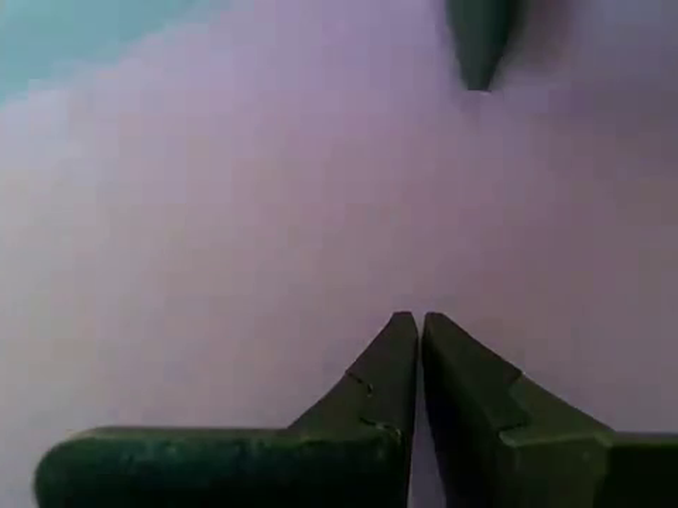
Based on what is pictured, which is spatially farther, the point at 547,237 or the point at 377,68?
the point at 377,68

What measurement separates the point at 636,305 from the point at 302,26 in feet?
0.425

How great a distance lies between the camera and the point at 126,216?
12.8 cm

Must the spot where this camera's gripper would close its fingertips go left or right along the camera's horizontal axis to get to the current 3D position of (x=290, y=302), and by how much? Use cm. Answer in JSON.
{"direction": "left", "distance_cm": 2.9}

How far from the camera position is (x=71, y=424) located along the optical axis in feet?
0.362

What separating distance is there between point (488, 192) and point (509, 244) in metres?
0.016

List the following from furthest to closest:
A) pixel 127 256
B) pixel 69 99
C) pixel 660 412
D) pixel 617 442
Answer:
pixel 69 99 > pixel 127 256 > pixel 660 412 > pixel 617 442

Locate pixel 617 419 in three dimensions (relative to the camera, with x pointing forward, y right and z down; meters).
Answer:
(0.098, 0.063, 0.037)

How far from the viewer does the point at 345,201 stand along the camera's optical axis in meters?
0.123

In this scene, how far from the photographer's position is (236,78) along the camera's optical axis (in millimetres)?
149

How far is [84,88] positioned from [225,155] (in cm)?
5.6

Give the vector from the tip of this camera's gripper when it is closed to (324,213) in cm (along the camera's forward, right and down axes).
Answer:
(1.4, -2.1, -3.1)

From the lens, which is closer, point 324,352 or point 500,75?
point 324,352

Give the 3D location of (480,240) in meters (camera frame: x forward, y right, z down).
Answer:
(0.115, 0.036, -0.003)

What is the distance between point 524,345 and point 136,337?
0.093 meters

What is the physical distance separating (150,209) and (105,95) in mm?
49

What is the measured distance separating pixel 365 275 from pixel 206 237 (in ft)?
0.142

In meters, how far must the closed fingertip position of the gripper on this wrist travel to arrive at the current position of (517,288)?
0.029

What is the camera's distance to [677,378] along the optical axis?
9.9 cm

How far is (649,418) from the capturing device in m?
0.098

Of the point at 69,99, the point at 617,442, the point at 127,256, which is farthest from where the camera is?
the point at 69,99

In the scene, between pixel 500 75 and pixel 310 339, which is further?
pixel 500 75

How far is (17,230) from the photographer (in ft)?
0.425

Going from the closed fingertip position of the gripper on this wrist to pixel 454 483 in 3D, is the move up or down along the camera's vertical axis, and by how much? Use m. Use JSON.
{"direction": "down", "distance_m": 0.019}

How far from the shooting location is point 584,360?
101 millimetres

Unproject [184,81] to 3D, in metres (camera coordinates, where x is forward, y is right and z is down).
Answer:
(0.149, -0.049, -0.055)

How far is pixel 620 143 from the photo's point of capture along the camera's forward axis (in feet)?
0.402
